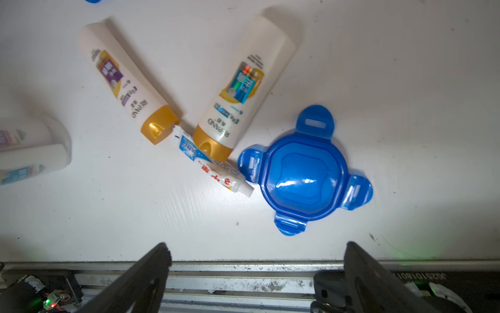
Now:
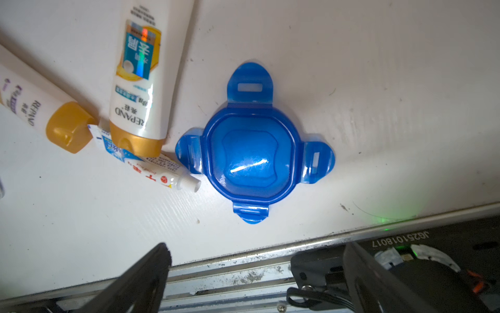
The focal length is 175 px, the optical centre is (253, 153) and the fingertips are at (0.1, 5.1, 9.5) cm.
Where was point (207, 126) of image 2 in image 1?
[272, 146]
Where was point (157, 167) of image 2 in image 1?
[222, 170]
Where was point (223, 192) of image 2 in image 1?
[270, 202]
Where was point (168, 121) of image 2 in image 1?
[241, 135]
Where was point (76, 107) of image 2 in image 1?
[170, 110]
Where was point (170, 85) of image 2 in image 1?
[254, 110]
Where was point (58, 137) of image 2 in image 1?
[151, 130]
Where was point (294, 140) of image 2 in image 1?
[343, 171]
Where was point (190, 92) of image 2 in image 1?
[263, 117]
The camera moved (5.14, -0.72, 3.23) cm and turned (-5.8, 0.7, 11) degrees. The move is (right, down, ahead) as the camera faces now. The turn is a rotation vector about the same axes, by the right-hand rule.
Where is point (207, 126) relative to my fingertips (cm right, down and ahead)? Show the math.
Match in image 1: (272, 146)
Lens distortion: small
Without the rotation = (272, 146) rotated by (5.8, -0.7, -11) degrees = (267, 125)
Shift in x = 267 - 207 = 60 px
Pixels from centre = 267 - 253 = 14 px
Depth = (focal length × move right - pixels from centre × move ahead) / shift = (175 × 5.14 - 14 × 3.23) / 60 = (899.5 - 45.22) / 60 = 854.28 / 60 = 14.2 cm
Right of the camera ≈ -3.8 cm
Down from the camera ≈ -2.0 cm
Offset = (right, down, depth) - fingertips = (-3.8, -2.0, 14.2) - (0.1, 5.1, 9.5) = (-3.9, -7.1, 4.7) cm
Between the fingers? no
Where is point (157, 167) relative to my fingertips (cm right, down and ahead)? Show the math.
Match in image 1: (222, 170)
Lens distortion: small
Without the rotation = (222, 170) rotated by (5.8, -0.7, -11) degrees = (222, 158)
Shift in x = 222 - 157 = 65 px
Pixels from centre = 222 - 253 = -31 px
Depth = (focal length × move right - pixels from centre × move ahead) / shift = (175 × 5.14 - (-31) × 3.23) / 65 = (899.5 - (-100.13)) / 65 = 999.63 / 65 = 15.4 cm
Right of the camera = (x - centre x) × depth / focal length = (157 - 253) × 15.4 / 175 = -8.4 cm
Down from the camera = (y - centre y) × depth / focal length = (167 - 153) × 15.4 / 175 = 1.2 cm
Offset = (right, down, depth) - fingertips = (-8.4, 1.2, 15.4) - (0.1, 5.1, 9.5) = (-8.5, -3.9, 5.9) cm
Between the fingers? no
